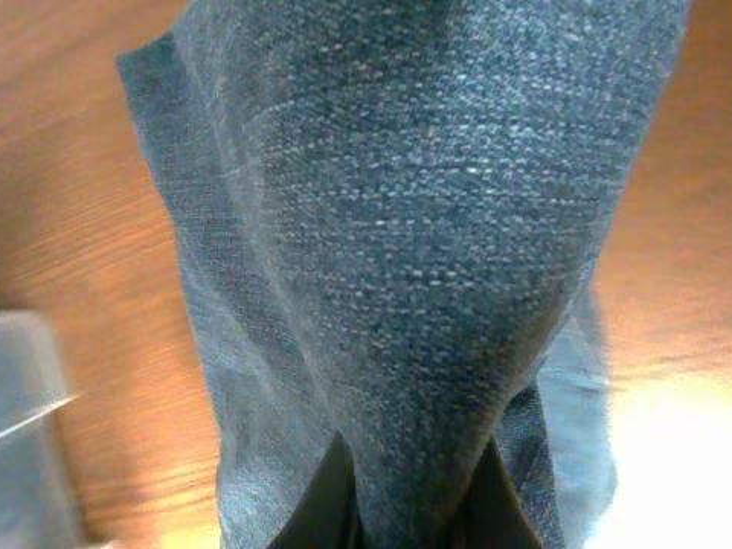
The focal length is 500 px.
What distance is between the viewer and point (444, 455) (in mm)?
70

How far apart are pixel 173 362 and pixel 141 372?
1.02 inches

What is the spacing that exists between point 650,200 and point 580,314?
0.235 ft

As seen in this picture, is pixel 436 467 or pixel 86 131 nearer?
pixel 436 467

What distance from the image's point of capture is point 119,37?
329mm

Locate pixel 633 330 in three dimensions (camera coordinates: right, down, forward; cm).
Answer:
(14.7, 3.0, 26.7)

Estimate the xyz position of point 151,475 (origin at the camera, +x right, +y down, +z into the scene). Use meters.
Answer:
(-0.146, 0.137, 0.339)

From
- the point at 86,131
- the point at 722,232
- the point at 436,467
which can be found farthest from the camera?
the point at 86,131

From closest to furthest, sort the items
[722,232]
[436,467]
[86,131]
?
[436,467]
[722,232]
[86,131]

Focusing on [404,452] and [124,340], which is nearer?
[404,452]

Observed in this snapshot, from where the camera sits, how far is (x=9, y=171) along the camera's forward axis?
353mm

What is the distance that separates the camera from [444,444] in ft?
0.230

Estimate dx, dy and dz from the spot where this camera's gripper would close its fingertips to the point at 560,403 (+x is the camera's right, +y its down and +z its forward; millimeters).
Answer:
(106, 37, 175)

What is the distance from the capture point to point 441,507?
0.062 meters

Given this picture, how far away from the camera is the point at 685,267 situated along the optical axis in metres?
0.259

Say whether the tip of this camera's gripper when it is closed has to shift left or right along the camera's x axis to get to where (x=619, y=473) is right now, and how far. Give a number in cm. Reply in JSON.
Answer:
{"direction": "right", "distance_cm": 14.0}

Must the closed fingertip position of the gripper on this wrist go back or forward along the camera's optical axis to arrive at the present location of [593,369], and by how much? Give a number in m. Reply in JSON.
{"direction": "forward", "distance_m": 0.177}

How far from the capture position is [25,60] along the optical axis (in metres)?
0.346

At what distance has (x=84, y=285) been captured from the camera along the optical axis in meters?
0.343

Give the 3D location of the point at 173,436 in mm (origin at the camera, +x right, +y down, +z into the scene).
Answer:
(-129, 109, 334)

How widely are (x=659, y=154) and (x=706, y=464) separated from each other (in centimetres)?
16.9

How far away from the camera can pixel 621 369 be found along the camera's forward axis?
10.60 inches

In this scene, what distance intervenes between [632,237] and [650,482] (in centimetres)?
13.6

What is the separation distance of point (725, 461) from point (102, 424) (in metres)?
0.385

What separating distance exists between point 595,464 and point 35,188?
15.88 inches

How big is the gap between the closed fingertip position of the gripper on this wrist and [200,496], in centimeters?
28.5

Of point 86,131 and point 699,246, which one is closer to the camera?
point 699,246
